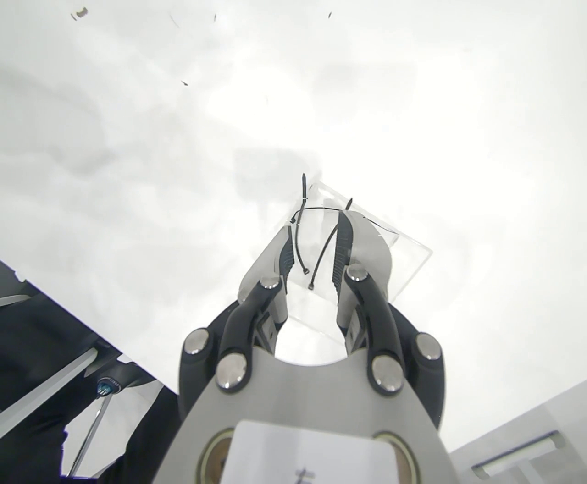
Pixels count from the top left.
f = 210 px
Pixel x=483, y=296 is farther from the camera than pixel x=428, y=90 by 0.04 metres.
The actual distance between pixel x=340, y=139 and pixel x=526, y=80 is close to 0.13 metres.
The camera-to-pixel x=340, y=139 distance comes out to 0.15 metres.
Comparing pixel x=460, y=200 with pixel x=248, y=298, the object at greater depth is pixel x=460, y=200.
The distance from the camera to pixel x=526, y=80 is 0.14 metres.
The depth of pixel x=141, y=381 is 0.62 metres.
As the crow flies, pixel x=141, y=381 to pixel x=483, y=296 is 0.90 metres.
